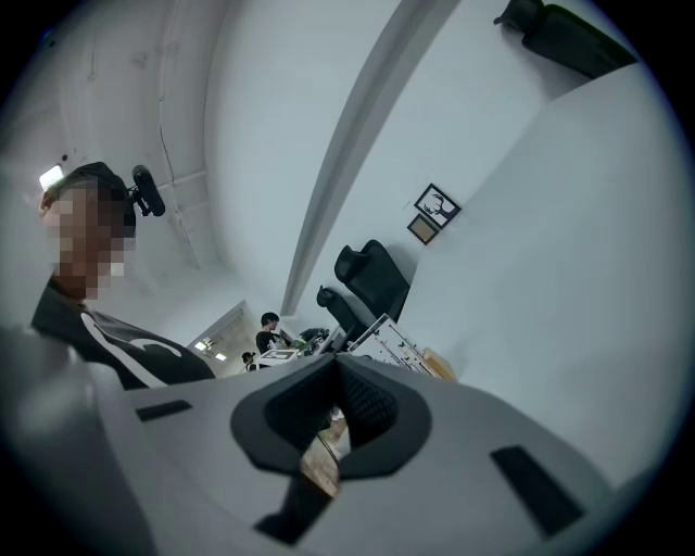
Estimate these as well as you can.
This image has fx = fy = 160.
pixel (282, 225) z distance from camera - 1205mm
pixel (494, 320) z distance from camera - 184mm
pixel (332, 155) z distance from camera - 774mm
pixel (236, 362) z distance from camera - 3825mm
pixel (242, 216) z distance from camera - 1442mm
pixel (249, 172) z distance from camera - 1062mm
